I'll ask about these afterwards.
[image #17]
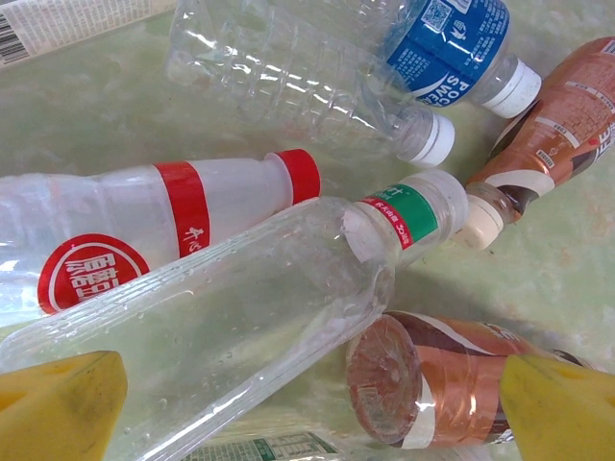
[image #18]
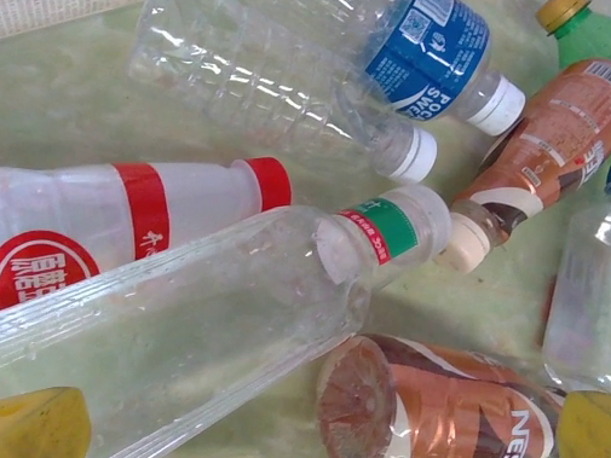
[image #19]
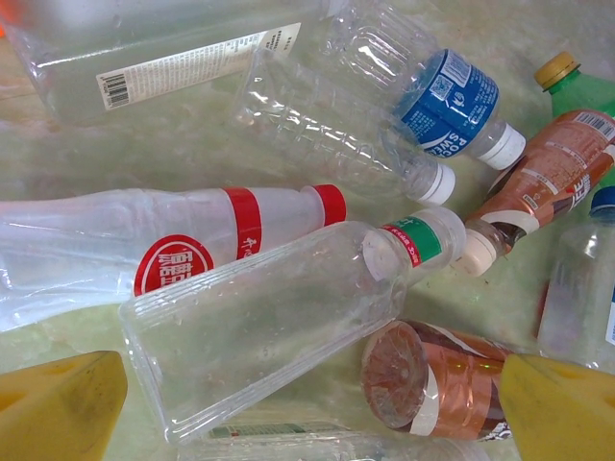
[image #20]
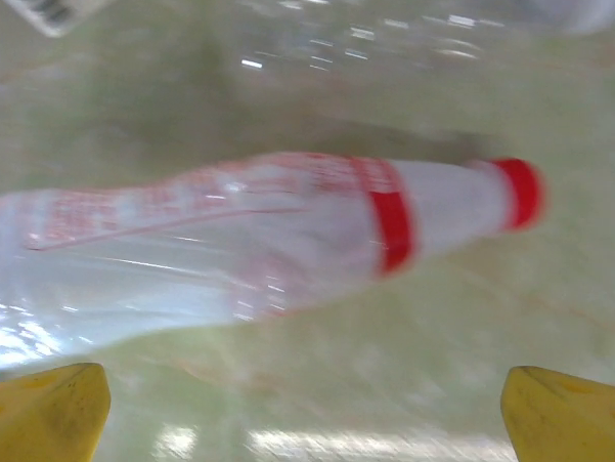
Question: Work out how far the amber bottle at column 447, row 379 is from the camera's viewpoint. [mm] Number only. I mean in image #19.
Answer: 183

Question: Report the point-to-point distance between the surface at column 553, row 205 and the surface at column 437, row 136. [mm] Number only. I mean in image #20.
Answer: 64

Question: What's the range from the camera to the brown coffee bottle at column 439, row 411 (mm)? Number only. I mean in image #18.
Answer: 178

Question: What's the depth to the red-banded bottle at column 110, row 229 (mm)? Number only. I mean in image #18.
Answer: 167

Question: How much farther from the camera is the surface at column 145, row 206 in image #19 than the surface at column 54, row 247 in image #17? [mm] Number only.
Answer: 44

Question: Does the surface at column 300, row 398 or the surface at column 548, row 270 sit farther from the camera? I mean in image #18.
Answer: surface at column 548, row 270

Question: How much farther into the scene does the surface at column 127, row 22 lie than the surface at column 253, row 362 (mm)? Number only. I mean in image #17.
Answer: 58

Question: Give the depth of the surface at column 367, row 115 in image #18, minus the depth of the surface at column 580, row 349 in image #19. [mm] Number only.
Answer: -35

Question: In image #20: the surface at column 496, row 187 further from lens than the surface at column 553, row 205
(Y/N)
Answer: N

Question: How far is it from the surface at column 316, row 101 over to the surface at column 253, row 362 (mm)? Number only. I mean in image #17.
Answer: 119

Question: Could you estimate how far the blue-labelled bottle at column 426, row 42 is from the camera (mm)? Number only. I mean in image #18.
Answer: 231

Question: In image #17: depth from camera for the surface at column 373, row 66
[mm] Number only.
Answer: 191

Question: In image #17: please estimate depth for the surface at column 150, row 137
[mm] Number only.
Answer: 192

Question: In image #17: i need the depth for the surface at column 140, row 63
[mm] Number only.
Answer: 196

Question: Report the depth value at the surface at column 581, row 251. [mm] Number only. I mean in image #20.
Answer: 187

